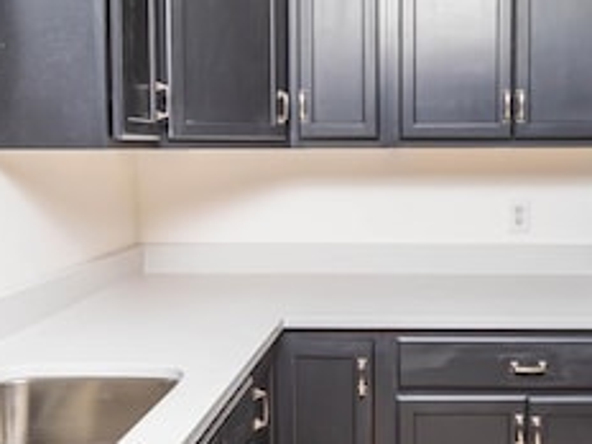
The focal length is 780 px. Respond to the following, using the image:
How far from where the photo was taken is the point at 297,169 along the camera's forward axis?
2.77 meters

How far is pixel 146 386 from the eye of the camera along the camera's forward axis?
5.49ft

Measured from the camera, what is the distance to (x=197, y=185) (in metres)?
2.84

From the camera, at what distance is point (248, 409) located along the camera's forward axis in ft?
5.95

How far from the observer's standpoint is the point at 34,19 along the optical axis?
73.5 inches

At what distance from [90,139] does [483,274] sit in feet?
4.59

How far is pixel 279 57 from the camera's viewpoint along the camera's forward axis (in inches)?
93.7

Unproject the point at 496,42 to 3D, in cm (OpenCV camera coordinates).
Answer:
(61, -54, 229)

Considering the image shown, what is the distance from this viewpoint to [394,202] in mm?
2716

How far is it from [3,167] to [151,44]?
461 millimetres

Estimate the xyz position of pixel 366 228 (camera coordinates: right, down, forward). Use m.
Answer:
(0.26, 0.02, 2.74)

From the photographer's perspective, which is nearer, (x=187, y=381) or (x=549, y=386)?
(x=187, y=381)

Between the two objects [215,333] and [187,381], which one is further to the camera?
[215,333]

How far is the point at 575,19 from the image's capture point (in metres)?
2.24

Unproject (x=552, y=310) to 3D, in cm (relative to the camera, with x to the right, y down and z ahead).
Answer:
(72, 25, 210)

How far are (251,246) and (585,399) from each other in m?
1.28

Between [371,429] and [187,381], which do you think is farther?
[371,429]

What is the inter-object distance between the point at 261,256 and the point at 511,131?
99 centimetres

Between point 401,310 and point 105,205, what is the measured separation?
1041 millimetres

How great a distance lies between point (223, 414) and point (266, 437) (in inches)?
20.9

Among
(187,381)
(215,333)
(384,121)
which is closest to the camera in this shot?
(187,381)

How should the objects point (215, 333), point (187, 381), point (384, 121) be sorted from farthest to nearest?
point (384, 121)
point (215, 333)
point (187, 381)

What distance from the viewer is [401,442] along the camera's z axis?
2.15 m
